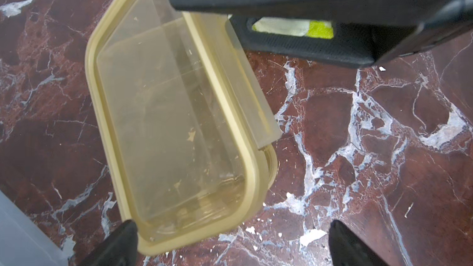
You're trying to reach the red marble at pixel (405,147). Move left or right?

right

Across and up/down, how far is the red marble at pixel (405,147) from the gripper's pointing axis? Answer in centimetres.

19.0 right and 5.1 down

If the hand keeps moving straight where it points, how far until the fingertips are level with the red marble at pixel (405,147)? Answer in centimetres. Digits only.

13.2

